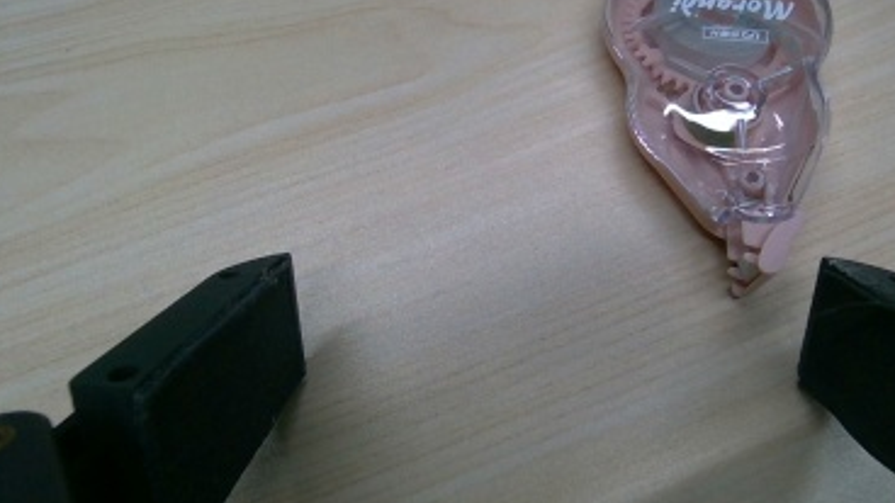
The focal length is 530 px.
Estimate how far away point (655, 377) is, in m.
0.099
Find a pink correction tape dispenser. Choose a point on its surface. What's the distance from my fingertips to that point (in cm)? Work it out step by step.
Where the fingertips would meet: pixel (551, 280), depth ≈ 11.2 cm
Pink correction tape dispenser: pixel (721, 25), depth ≈ 12.4 cm
Forward = object depth − fingertip depth = 12.4 − 11.2 = 1.2 cm
Right of the fingertips ≈ 4.1 cm
Down from the fingertips ≈ -6.0 cm
Total distance = √(forward² + right² + down²) = √(1.2² + 4.1² + (-6.0)²) = 7.4 cm
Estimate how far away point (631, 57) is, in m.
0.126
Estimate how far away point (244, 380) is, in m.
0.072
